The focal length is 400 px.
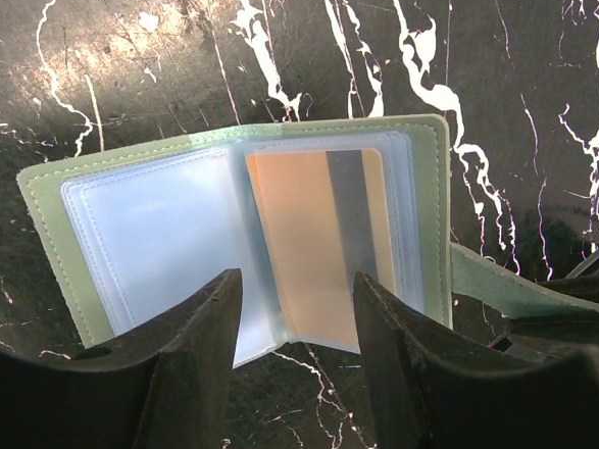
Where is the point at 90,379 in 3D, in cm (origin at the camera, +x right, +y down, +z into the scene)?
(-2.3, 1.7, 4.3)

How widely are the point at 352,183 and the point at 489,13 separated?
14.0 centimetres

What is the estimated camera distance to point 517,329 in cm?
12.0

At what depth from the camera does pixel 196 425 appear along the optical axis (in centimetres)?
8.6

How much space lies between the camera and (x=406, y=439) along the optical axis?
2.95 inches

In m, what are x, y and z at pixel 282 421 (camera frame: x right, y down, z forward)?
(-0.009, 0.105, 0.210)

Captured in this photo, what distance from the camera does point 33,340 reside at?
0.488 ft

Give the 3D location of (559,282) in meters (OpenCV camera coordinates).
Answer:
(0.075, 0.017, 0.114)

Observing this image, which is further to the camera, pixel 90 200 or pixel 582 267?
pixel 582 267

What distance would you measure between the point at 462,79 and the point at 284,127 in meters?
0.108

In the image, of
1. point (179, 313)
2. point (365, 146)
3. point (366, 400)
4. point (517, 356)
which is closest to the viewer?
point (179, 313)

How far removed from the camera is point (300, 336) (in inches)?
7.27

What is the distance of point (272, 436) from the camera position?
0.209 metres

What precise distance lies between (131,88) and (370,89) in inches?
4.03

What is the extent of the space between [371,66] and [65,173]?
5.25 inches

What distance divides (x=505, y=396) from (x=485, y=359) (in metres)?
0.026

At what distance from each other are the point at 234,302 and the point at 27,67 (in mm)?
101

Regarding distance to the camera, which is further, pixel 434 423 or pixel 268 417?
pixel 268 417

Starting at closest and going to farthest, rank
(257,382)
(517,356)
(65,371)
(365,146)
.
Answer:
1. (65,371)
2. (365,146)
3. (257,382)
4. (517,356)

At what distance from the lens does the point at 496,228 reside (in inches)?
9.64

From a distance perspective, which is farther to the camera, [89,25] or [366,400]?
[366,400]

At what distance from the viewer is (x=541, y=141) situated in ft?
0.797

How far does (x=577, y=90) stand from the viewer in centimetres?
24.5
